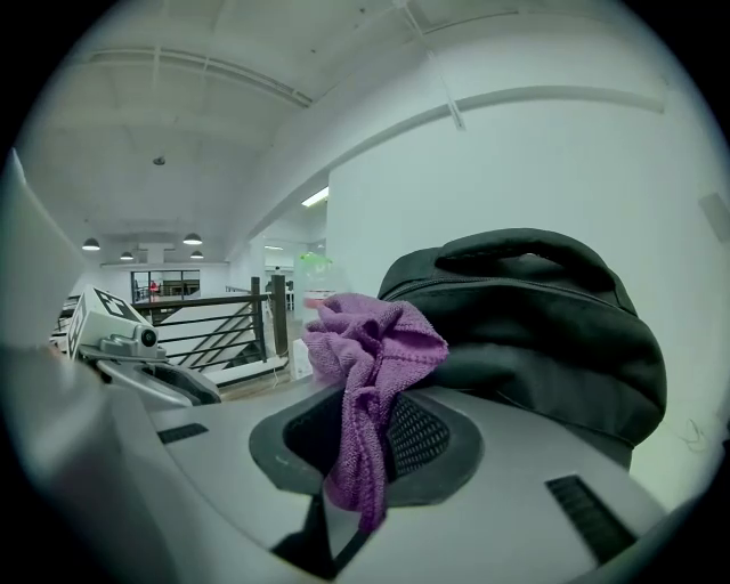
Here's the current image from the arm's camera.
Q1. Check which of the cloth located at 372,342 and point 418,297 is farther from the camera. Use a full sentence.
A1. Depth comparison of the cloth located at 372,342 and point 418,297: the farther is point 418,297.

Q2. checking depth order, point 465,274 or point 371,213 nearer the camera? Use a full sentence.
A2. When point 465,274 and point 371,213 are compared by distance to the camera, the closer is point 465,274.

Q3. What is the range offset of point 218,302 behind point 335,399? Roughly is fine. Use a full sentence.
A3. Point 218,302 sits deeper in the scene than point 335,399, by 149 cm.

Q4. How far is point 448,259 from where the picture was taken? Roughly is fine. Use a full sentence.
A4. Point 448,259 appears at a camera distance of 12 cm.

